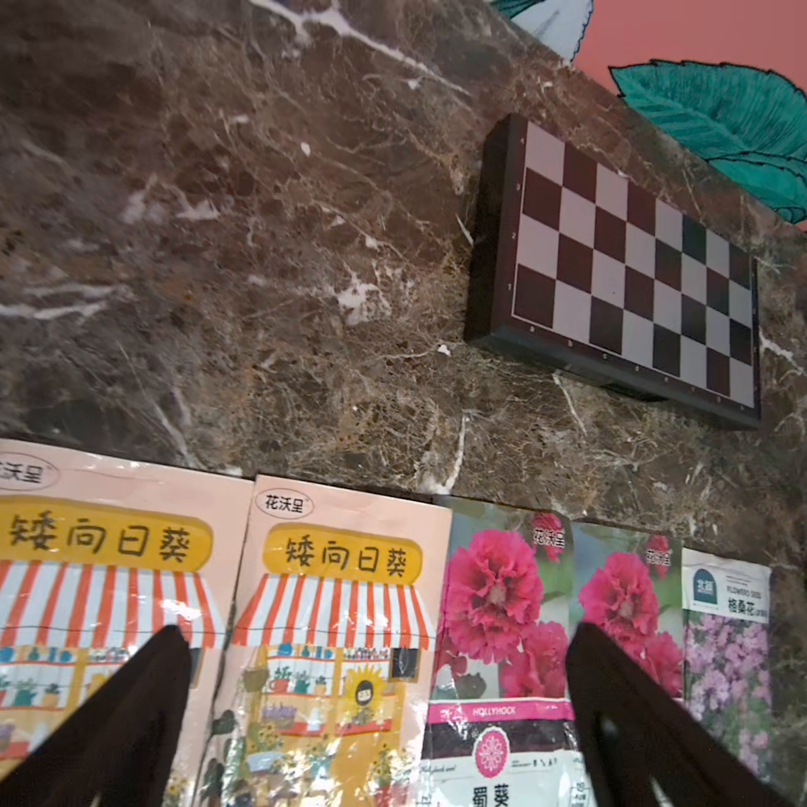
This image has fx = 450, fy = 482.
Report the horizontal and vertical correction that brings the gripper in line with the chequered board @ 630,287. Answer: 18.1 cm to the right / 0.5 cm up
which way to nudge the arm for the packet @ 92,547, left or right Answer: left
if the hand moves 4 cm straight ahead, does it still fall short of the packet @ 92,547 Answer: yes
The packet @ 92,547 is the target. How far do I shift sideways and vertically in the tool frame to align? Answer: 12.0 cm to the left / 5.4 cm down
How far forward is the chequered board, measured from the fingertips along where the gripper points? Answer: ~25.4 cm
